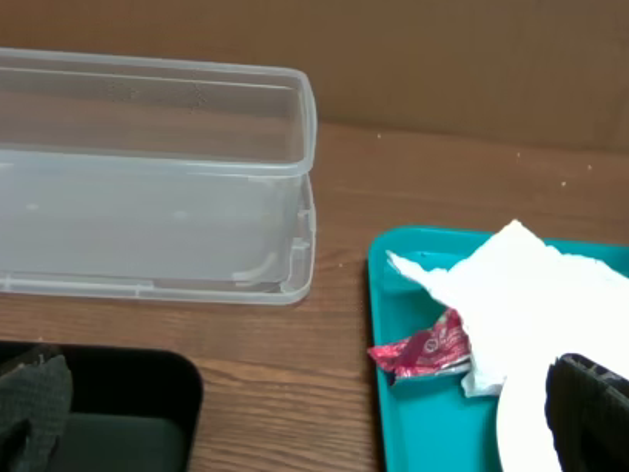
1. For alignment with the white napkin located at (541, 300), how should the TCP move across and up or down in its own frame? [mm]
right 154 mm / down 137 mm
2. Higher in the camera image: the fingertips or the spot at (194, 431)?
the fingertips
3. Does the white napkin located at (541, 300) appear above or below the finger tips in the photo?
above
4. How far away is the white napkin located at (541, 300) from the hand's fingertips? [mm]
roughly 286 mm
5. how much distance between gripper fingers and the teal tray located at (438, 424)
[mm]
roughly 207 mm
